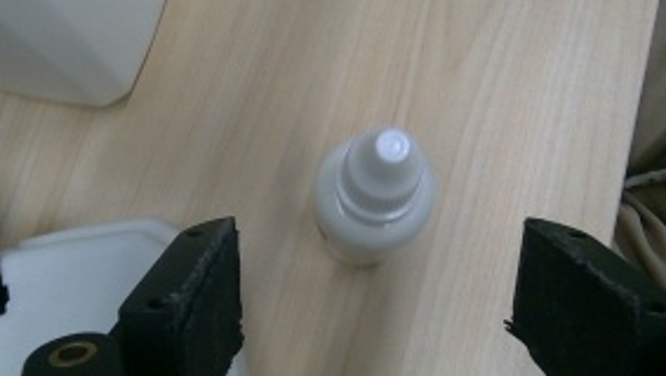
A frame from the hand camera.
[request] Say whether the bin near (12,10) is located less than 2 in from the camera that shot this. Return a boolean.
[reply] false
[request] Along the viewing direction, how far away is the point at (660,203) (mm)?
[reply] about 300 mm
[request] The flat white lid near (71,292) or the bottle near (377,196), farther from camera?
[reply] the flat white lid
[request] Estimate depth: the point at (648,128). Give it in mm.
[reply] about 306 mm
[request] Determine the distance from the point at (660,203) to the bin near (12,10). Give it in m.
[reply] about 0.326 m
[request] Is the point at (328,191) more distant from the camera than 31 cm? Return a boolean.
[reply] false
